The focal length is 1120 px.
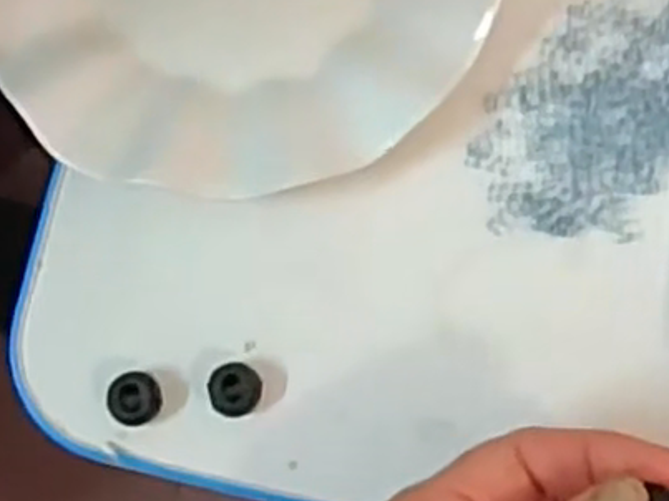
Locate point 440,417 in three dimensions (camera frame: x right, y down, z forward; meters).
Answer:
(0.035, 0.056, 0.372)

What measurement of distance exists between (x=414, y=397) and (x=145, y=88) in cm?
13.9

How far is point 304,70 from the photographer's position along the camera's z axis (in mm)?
387

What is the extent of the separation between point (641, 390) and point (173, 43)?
198 millimetres

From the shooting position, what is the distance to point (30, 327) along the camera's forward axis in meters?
0.382

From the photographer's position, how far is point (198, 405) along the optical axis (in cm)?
37.7

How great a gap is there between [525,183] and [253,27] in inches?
4.31

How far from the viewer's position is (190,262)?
0.385m

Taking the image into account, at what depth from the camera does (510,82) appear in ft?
1.290

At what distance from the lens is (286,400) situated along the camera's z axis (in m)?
0.377

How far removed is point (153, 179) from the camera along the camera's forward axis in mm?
367

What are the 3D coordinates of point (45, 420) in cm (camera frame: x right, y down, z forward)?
(-9.7, 5.7, 37.8)

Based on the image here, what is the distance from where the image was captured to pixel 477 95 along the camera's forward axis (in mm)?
392

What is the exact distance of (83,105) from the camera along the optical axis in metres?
0.377

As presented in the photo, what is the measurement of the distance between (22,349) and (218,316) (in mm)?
67

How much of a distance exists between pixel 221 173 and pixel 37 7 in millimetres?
89

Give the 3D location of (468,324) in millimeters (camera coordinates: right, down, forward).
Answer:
(45, 25, 378)

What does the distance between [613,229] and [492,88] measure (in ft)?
0.212
